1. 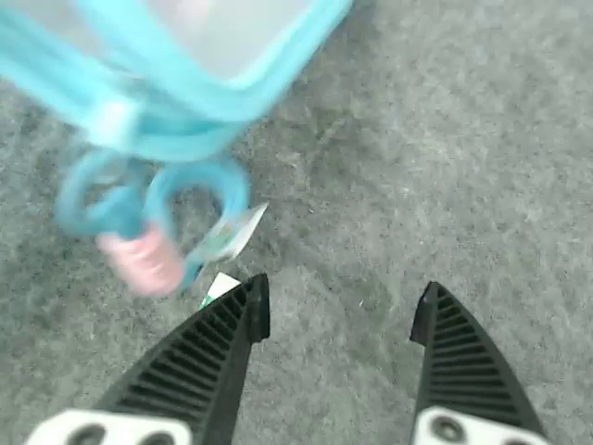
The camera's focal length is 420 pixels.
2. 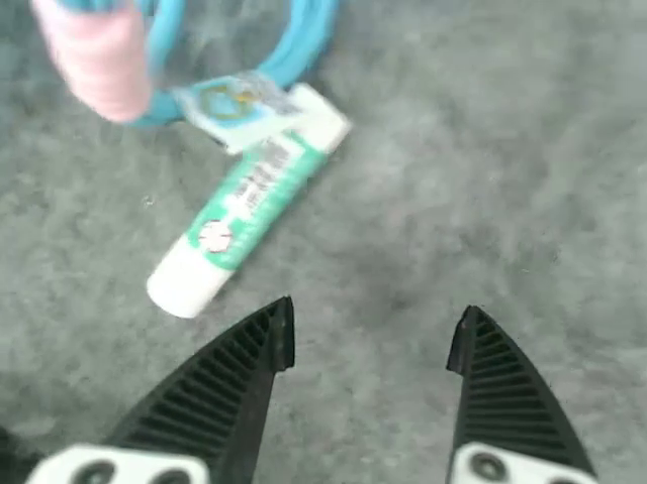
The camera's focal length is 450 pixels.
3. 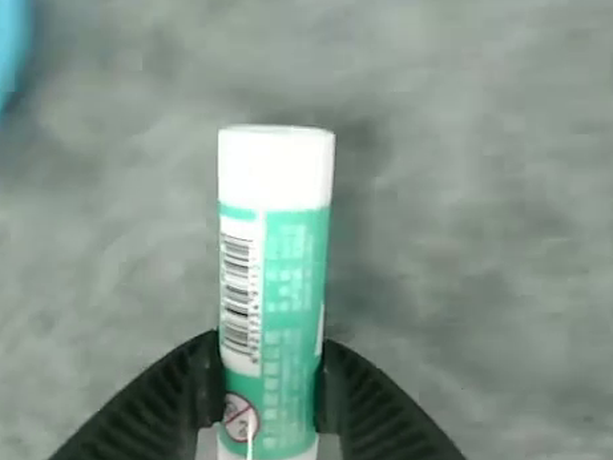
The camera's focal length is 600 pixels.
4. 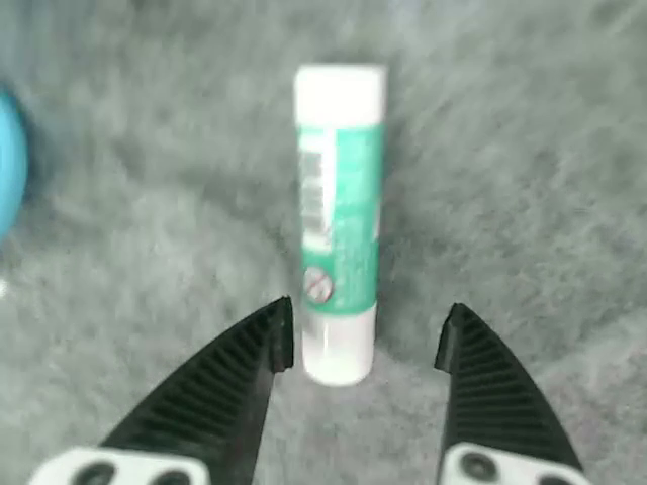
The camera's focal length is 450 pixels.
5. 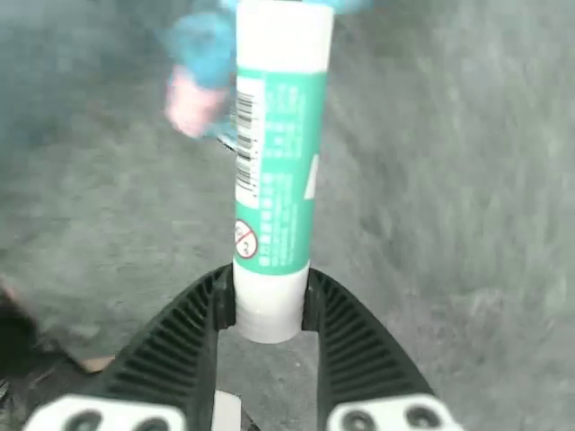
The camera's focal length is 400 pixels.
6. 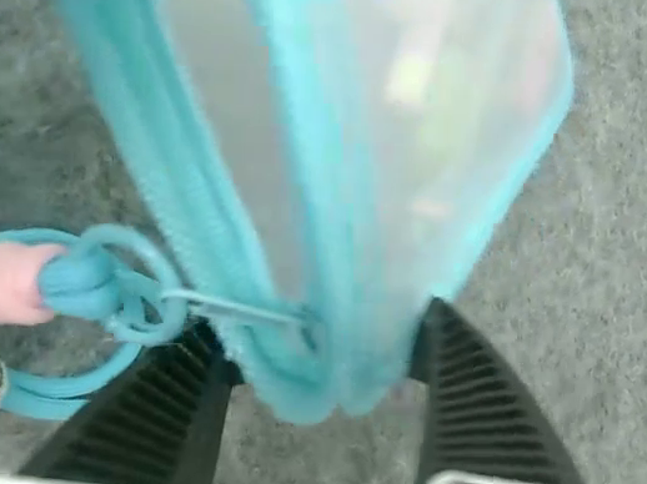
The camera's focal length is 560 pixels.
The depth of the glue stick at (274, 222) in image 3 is 10cm.
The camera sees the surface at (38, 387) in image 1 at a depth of 19cm.
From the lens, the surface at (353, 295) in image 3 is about 13cm away.
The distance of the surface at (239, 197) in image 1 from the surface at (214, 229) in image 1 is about 2cm.
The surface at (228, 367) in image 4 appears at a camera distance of 10cm.
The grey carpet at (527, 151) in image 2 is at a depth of 15cm.
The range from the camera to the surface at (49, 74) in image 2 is 14cm.
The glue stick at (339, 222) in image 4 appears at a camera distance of 11cm.
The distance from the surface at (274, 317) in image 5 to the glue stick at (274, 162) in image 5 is 5cm.
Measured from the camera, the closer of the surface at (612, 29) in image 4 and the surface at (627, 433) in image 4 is the surface at (612, 29) in image 4.
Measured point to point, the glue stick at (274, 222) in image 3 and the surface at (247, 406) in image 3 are 4cm apart.
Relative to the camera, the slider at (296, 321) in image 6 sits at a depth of 11cm.
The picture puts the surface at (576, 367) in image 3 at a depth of 13cm.
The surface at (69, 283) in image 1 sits 20cm from the camera.
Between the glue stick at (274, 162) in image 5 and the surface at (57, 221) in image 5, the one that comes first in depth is the glue stick at (274, 162) in image 5.
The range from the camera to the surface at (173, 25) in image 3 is 12cm.
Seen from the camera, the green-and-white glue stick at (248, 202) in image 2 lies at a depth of 14cm.
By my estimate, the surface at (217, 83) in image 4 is 11cm from the camera.
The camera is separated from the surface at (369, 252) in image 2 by 16cm.
